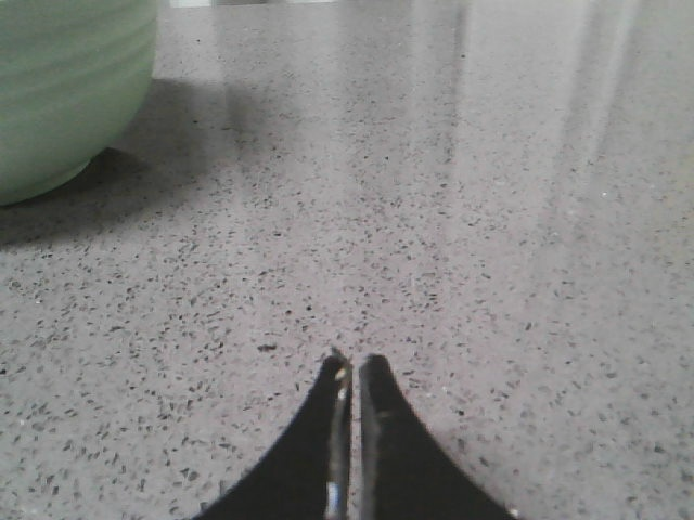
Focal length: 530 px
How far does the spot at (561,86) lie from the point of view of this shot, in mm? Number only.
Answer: 358
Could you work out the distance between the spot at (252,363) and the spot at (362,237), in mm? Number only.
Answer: 78
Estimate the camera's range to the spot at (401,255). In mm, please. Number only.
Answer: 216
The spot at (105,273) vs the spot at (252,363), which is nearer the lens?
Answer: spot at (252,363)
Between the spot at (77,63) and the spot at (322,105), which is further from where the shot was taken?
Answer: spot at (322,105)
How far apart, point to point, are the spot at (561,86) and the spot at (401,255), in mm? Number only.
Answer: 217
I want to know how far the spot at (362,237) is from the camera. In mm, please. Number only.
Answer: 226
